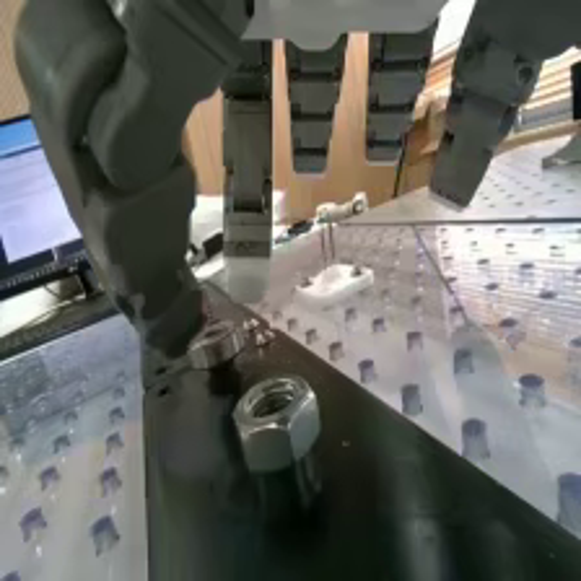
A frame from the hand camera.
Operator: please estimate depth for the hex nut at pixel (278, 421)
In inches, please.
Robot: 3.0 in
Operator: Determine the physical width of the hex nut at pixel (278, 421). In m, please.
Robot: 0.018 m
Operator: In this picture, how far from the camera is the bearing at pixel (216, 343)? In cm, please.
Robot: 13.5 cm
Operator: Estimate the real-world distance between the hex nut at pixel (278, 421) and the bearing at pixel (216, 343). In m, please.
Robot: 0.065 m
